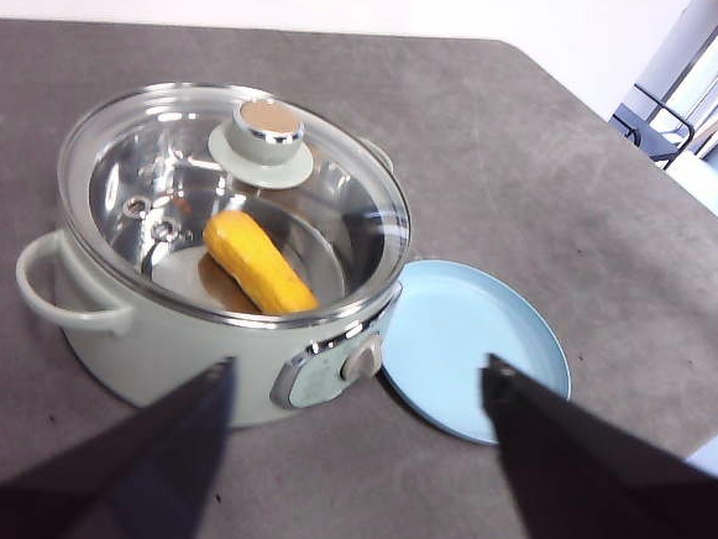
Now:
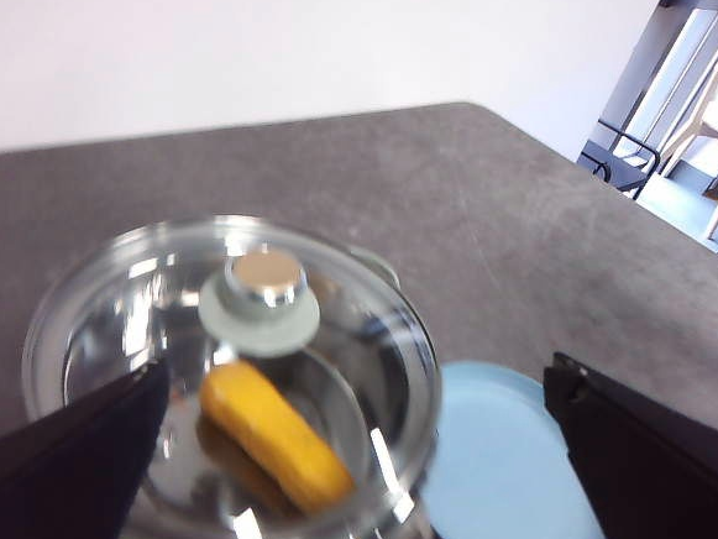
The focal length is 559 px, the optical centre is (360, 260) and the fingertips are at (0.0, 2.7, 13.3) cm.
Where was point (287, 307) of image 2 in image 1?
[284, 148]
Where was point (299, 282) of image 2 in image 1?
[298, 131]
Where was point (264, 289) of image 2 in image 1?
[267, 130]
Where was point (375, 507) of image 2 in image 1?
[332, 321]
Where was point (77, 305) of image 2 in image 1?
[109, 134]
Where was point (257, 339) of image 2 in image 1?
[256, 172]
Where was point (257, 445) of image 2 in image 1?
[248, 277]
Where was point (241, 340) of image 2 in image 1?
[242, 172]
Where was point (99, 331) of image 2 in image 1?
[125, 161]
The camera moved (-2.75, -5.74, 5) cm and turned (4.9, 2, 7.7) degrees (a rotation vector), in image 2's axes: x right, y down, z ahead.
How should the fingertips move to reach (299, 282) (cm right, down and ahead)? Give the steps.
In image 1: (298, 131)
Lens distortion: small
Without the rotation = (298, 131) rotated by (-4.9, -2, -7.7) degrees = (266, 190)
Shift in y = 190 - 282 = -92 px
Pixels from centre = 190 - 260 = -70 px
Depth = (focal length * move down - pixels from centre * move ahead) / shift = (559 * (-5.74) - (-70) * 5) / (-92) = (-3208.66 - (-350)) / (-92) = -2858.66 / (-92) = 31.1 cm
Right of the camera = (x - centre x) * depth / focal length = (299 - 360) * 31.1 / 559 = -3.4 cm
Down from the camera = (y - centre y) * depth / focal length = (282 - 260) * 31.1 / 559 = 1.2 cm
Offset = (right, down, depth) - fingertips = (-3.4, 1.2, 31.1) - (0.0, 2.7, 13.3) = (-3.4, -1.5, 17.8) cm
If I closed now, would that point be between the fingertips? no
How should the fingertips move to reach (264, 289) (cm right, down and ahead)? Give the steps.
In image 1: (267, 130)
Lens distortion: small
Without the rotation = (267, 130) rotated by (-4.9, -2, -7.7) degrees = (235, 193)
Shift in y = 193 - 289 = -96 px
Pixels from centre = 193 - 260 = -67 px
Depth = (focal length * move down - pixels from centre * move ahead) / shift = (559 * (-5.74) - (-67) * 5) / (-96) = (-3208.66 - (-335)) / (-96) = -2873.66 / (-96) = 29.9 cm
Right of the camera = (x - centre x) * depth / focal length = (264 - 360) * 29.9 / 559 = -5.1 cm
Down from the camera = (y - centre y) * depth / focal length = (289 - 260) * 29.9 / 559 = 1.6 cm
Offset = (right, down, depth) - fingertips = (-5.1, 1.6, 29.9) - (0.0, 2.7, 13.3) = (-5.1, -1.1, 16.6) cm
If I closed now, would that point be between the fingertips? no
